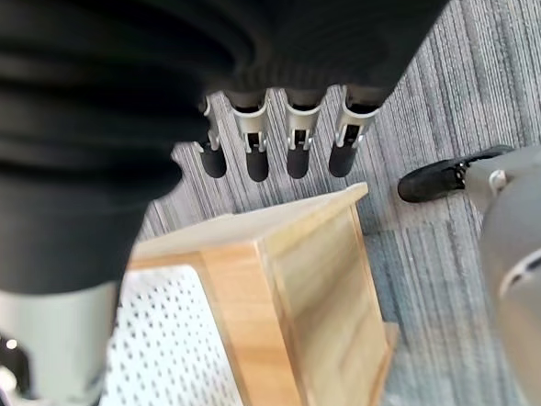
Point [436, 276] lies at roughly 23.0 inches from the camera.
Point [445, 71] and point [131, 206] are 23.5 inches apart.
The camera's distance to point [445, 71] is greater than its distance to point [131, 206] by 17.7 inches.
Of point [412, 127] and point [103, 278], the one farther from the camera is point [412, 127].
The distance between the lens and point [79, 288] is 2.4 inches.
